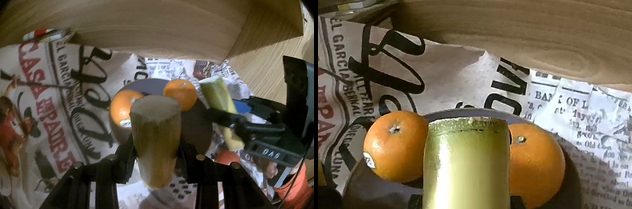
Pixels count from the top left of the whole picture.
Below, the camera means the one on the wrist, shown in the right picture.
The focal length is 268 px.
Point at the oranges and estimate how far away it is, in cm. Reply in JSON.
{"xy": [395, 149], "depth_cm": 20.5}
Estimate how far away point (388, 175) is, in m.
0.211
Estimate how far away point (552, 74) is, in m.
0.290
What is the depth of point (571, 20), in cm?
23.7
